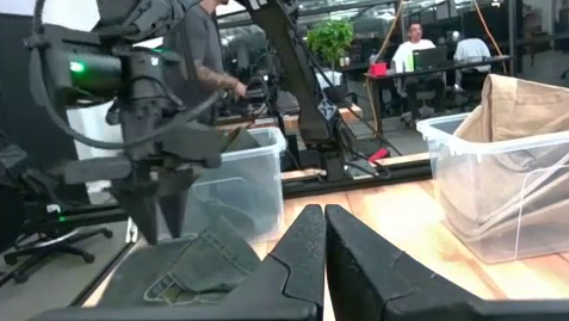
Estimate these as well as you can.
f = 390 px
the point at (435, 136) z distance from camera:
48.6 cm.
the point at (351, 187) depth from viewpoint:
75.3 cm.
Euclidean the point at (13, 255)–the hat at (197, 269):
284.4 cm.
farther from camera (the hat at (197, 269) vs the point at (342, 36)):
The point at (342, 36).
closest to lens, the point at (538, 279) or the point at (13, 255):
The point at (538, 279).
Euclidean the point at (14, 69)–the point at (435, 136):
346.6 cm.
